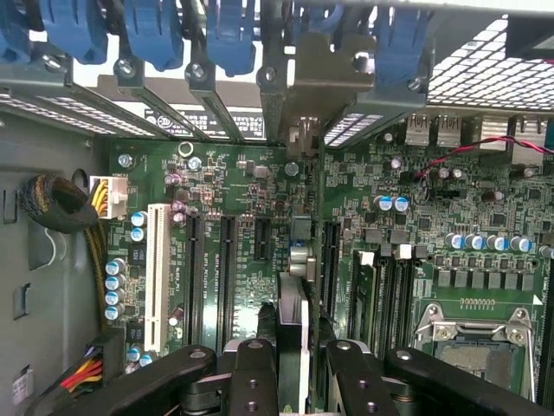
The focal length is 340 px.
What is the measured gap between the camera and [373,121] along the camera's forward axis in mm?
120

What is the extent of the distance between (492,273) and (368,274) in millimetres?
84

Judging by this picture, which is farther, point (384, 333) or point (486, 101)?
point (384, 333)

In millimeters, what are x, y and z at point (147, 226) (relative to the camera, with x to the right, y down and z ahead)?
(-74, 8, 194)

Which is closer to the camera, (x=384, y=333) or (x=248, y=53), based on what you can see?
(x=248, y=53)

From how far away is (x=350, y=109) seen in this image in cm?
10.6

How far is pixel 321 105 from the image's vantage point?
113mm

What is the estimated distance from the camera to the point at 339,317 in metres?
0.209

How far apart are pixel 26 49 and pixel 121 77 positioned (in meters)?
0.024

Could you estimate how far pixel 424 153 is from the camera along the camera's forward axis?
0.203 metres

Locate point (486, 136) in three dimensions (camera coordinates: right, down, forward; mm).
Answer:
(110, -40, 177)

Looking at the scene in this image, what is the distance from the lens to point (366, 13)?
83 millimetres

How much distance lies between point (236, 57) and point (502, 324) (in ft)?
0.726

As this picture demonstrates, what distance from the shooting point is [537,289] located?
0.211m

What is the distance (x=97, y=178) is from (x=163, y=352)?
0.365ft

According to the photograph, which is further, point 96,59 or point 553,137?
point 553,137

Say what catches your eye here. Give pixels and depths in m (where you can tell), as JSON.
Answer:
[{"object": "gpu", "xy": [294, 334]}, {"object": "motherboard", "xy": [250, 217], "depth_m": 0.207}]

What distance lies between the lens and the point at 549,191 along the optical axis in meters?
0.207
